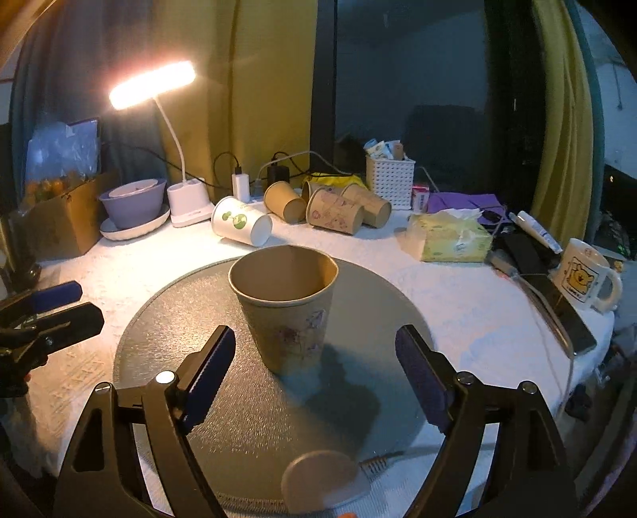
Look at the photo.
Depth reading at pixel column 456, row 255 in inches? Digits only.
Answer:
12.7
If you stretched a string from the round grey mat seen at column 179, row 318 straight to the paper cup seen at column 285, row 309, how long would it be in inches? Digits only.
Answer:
6.5
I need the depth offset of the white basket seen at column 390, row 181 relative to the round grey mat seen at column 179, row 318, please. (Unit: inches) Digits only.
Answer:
10.8
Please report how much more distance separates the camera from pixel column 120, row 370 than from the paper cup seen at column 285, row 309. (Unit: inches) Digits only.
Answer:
1.0
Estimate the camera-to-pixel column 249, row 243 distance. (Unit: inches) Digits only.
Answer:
14.4
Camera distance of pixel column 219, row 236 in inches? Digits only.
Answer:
15.3
